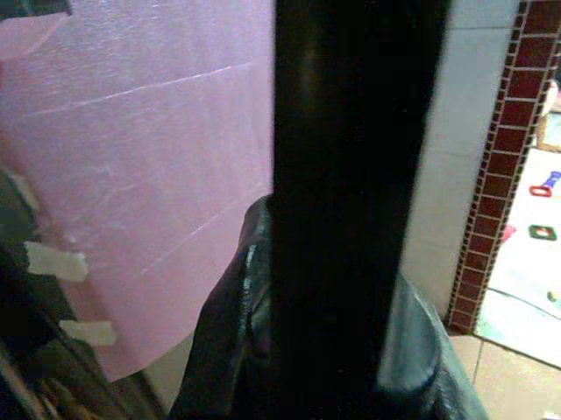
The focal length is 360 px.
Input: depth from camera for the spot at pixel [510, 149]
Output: 63.5cm
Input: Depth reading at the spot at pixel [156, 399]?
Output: 44.3cm
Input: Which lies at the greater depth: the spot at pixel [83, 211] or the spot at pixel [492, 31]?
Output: the spot at pixel [492, 31]
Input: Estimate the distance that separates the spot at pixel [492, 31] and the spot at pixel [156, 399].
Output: 73.2cm
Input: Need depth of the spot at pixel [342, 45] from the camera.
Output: 4.9cm
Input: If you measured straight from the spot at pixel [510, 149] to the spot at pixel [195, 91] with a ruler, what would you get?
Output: 55.9cm
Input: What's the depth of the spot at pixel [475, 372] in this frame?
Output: 81.6cm
